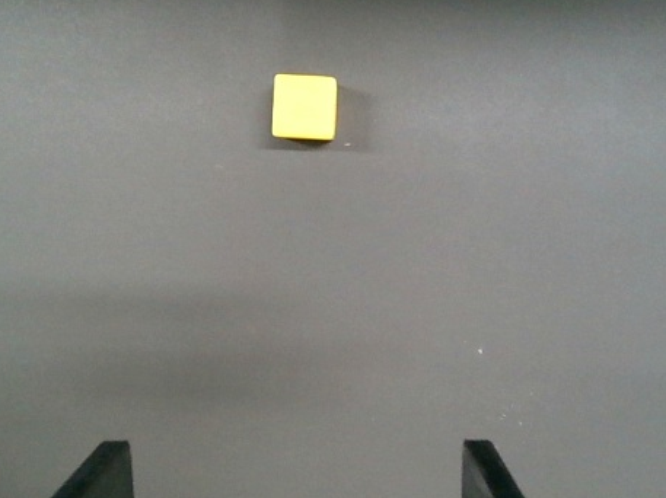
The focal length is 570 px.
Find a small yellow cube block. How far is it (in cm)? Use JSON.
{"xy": [305, 98], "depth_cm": 45.6}
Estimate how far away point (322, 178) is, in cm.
51.7
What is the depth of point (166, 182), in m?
0.53
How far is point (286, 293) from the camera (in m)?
0.54
